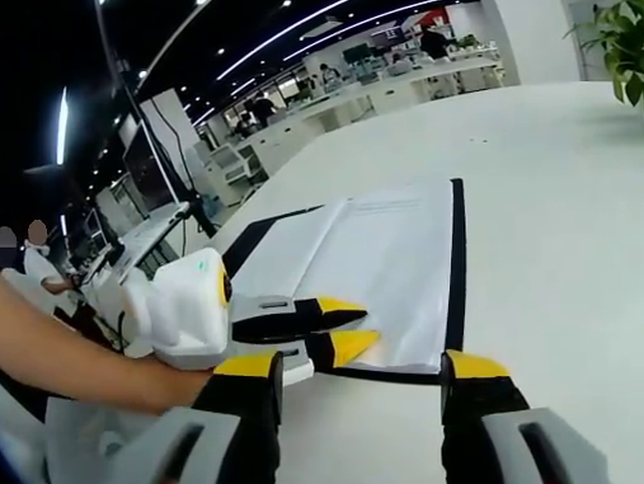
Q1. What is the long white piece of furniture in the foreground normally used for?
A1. It is a table, which is normally used to support objects and provide a surface for work.

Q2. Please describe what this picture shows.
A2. The picture shows yellow-tipped black gripper jaws over a white table, where another similar gripper beside a person's arm reaches across an open black-edged folder of papers, with a dark-ceilinged office in the background.

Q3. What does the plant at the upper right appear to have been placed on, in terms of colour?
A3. The plant appears to be on a white surface.

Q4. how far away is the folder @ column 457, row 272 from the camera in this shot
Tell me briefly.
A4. The folder @ column 457, row 272 sits about 244 mm away.

